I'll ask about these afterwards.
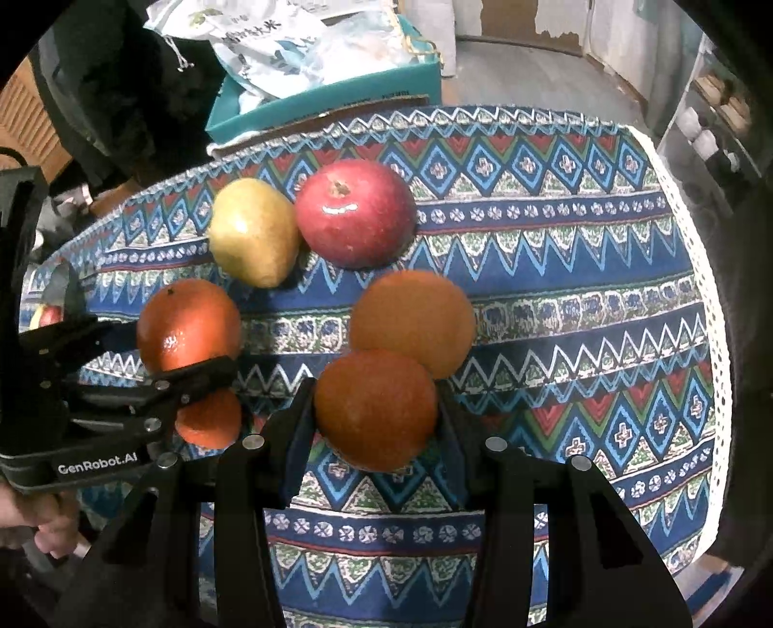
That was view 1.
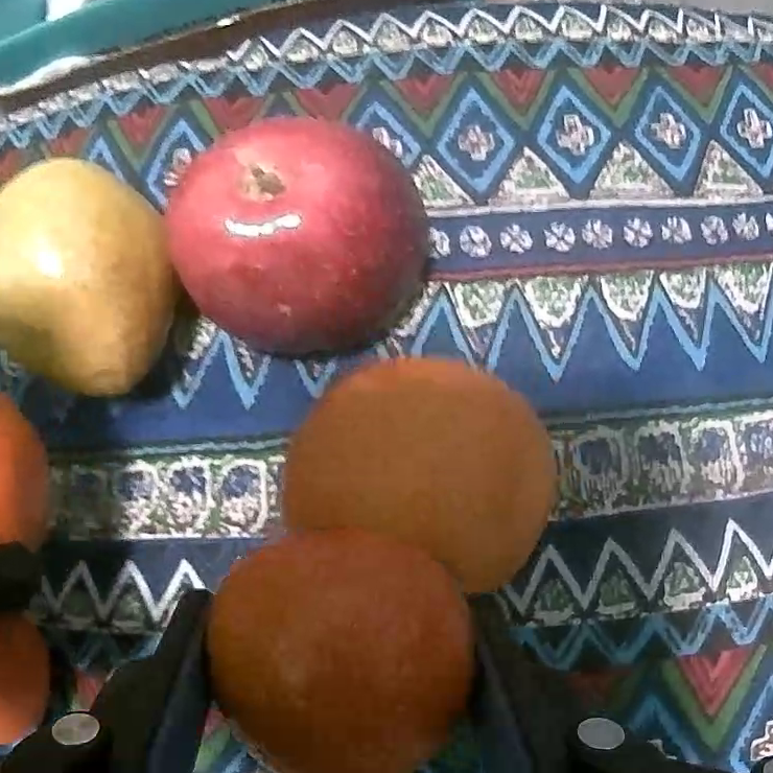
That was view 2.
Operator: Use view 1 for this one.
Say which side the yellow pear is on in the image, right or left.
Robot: left
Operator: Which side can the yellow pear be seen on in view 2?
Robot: left
